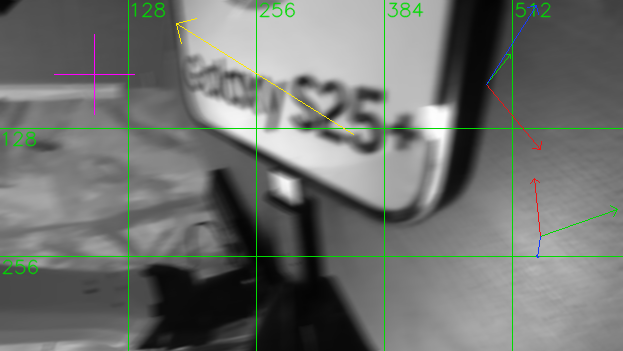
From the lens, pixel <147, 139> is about 91 centimetres away.
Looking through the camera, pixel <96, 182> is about 93 centimetres away.
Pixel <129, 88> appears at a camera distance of 78 centimetres.
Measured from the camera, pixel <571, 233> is 18 centimetres away.
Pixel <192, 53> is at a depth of 8 centimetres.
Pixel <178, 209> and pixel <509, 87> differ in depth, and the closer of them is pixel <509, 87>.
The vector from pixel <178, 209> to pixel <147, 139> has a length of 31 centimetres.
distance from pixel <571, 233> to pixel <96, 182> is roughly 102 centimetres
